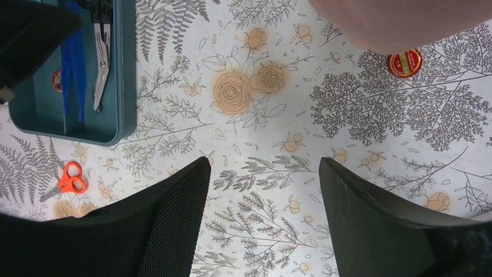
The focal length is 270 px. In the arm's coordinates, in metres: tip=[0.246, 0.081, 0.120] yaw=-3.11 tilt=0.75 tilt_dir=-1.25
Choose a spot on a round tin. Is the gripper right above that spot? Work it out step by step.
Round tin: at (405, 62)
Going straight down, the gripper lands at: (297, 129)
Gap right in the picture ~ 0.089 m
Gap up in the picture ~ 0.059 m
Picture right, in the arm's axes = (cos(yaw), sin(yaw)) = (cos(-3.11), sin(-3.11)) = (-1.000, -0.032)
Picture up, in the arm's axes = (-sin(yaw), cos(yaw)) = (0.032, -1.000)
Move = gap right * picture right + gap up * picture up = 0.089 * (-1.000, -0.032) + 0.059 * (0.032, -1.000) = (-0.087, -0.062) m
Goal = tip + move = (0.246, 0.081) + (-0.087, -0.062) = (0.159, 0.019) m
Length of the move = sqrt((-0.087)**2 + (-0.062)**2) = 0.107 m
Lined up (within 0.02 m)? 0.107 >= 0.02, so no
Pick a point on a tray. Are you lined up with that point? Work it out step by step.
Tray: at (40, 118)
Going straight down, the gripper lands at: (297, 129)
Gap right in the picture ~ -0.323 m
Gap up in the picture ~ 0.002 m
Picture right, in the arm's axes = (cos(yaw), sin(yaw)) = (cos(-3.11), sin(-3.11)) = (-1.000, -0.032)
Picture up, in the arm's axes = (-sin(yaw), cos(yaw)) = (0.032, -1.000)
Move = gap right * picture right + gap up * picture up = -0.323 * (-1.000, -0.032) + 0.002 * (0.032, -1.000) = (0.323, 0.008) m
Goal = tip + move = (0.246, 0.081) + (0.323, 0.008) = (0.569, 0.089) m
Length of the move = sqrt(0.323**2 + 0.008**2) = 0.323 m
Lined up (within 0.02 m)? 0.323 >= 0.02, so no
